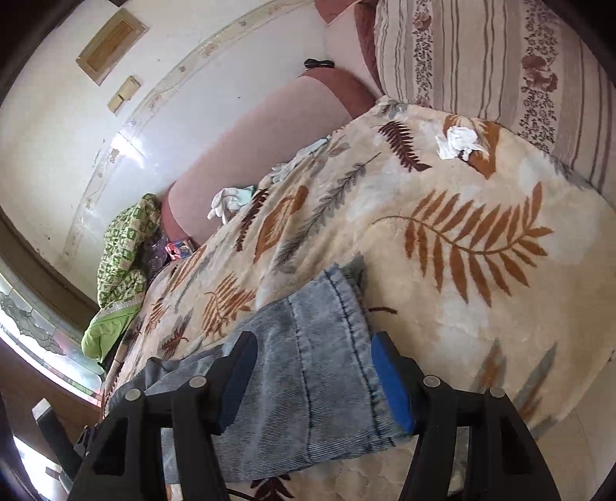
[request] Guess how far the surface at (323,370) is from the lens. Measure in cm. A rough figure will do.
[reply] About 18 cm.
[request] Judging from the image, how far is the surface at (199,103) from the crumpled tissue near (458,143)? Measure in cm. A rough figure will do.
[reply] About 92 cm.
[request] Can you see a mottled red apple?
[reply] No.
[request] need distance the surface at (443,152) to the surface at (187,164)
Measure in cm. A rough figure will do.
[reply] About 94 cm.
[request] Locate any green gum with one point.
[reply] No green gum in view, so I can't say.
